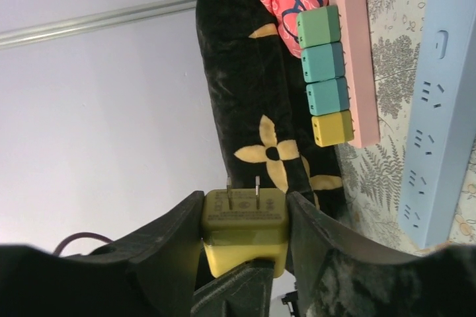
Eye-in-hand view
If you stood behind the lens, would the pink power strip @ (355,45) be on your right compared to the yellow plug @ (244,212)? Format: JSON
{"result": "yes"}
Someone faces the lens and wants the yellow plug. Starting from the pale blue power strip @ (466,23), which way should they reach, their right or left? Format: JSON
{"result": "right"}
If an object sitting exactly at the photo's centre swapped places with the pale blue power strip @ (466,23), which way would the pale blue power strip @ (466,23) move, right or left? Format: JSON
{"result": "left"}
Moving the pink power strip @ (355,45) which way, right or left, would make it more off-centre in the picture? Format: JSON
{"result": "right"}
Considering only the pink power strip @ (355,45) and the yellow plug, is the yellow plug in the background or the foreground? Format: JSON
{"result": "the foreground"}
